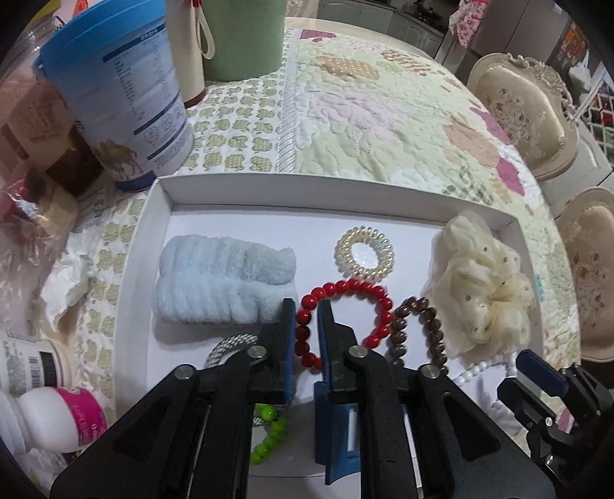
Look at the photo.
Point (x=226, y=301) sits 11.0 cm from the camera.
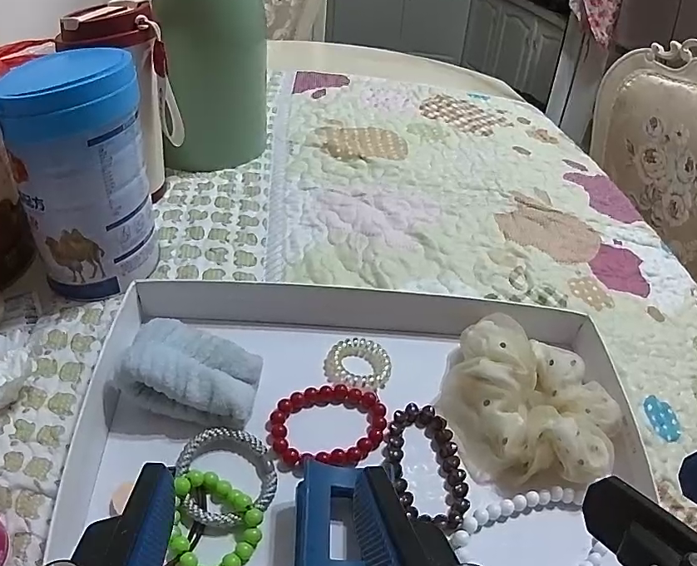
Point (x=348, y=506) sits 25.5 cm from the camera.
